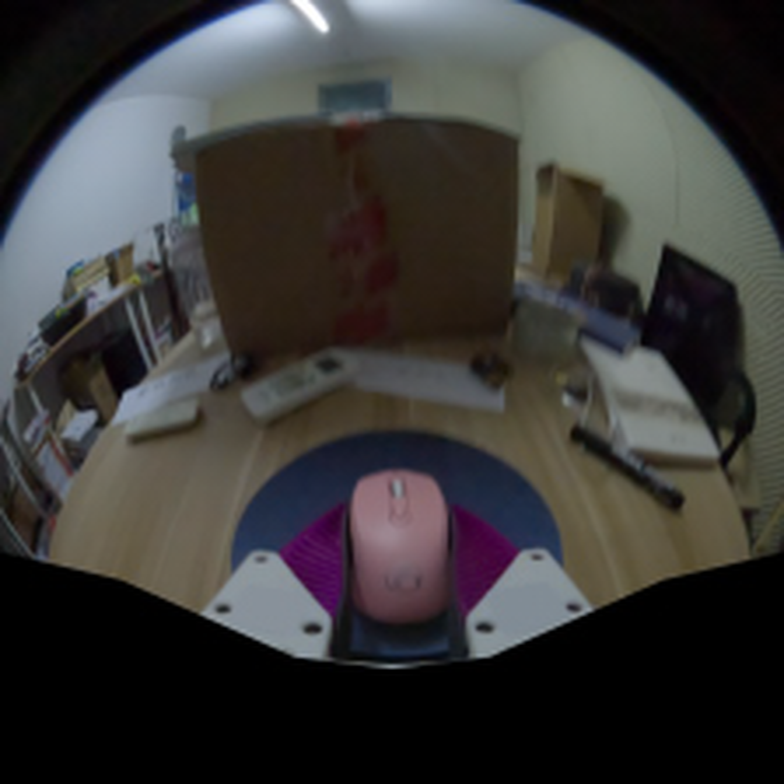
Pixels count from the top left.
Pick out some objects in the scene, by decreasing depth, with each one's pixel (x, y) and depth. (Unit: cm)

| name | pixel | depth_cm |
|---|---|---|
| cardboard box | [568, 204] | 141.6 |
| white paper sheet | [194, 379] | 36.9 |
| white paper sheet | [379, 372] | 35.8 |
| white remote control | [302, 383] | 31.8 |
| cardboard box | [316, 236] | 31.5 |
| dark blue round mat | [323, 477] | 23.0 |

